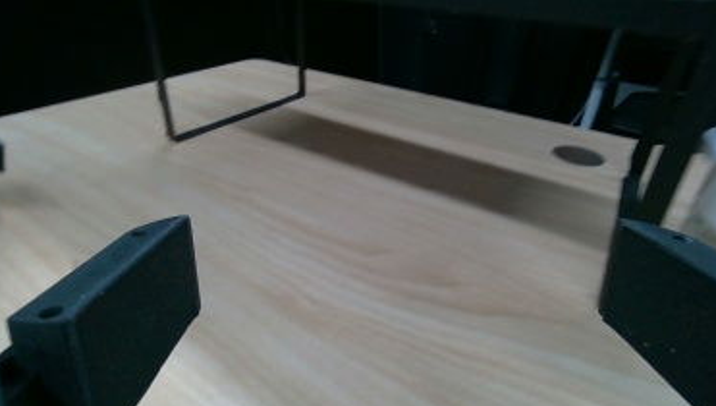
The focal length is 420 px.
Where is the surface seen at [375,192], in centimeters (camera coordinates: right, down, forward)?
(1.7, -1.0, 41.0)

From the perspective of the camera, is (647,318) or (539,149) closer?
(647,318)

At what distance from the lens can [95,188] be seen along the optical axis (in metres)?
0.396

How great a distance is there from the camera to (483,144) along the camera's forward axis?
523mm

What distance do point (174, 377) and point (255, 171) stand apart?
24.6cm

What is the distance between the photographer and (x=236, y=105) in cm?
61.2

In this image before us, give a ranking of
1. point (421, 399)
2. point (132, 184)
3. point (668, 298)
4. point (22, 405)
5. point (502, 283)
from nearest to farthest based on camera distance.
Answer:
point (22, 405), point (668, 298), point (421, 399), point (502, 283), point (132, 184)

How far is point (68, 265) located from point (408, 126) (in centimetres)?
40.7

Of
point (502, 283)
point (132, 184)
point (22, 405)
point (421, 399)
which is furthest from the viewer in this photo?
point (132, 184)

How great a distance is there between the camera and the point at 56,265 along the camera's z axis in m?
0.302

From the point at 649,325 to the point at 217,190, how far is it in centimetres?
37.6

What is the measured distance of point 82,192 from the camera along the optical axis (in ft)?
1.282

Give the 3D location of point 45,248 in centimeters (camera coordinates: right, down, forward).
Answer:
(-23.8, 3.4, 31.8)

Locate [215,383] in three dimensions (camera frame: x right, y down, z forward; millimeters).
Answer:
(-77, 97, 227)

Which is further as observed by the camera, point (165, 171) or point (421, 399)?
point (165, 171)

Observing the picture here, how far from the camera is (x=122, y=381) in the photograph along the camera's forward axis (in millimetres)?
66

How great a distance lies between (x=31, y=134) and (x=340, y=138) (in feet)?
1.216

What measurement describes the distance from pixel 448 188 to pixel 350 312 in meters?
0.194

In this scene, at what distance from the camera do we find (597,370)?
24.2 cm

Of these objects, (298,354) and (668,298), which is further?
(298,354)

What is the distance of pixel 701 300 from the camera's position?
6.9 cm

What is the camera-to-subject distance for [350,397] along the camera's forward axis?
0.223 m

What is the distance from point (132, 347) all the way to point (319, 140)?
455 mm
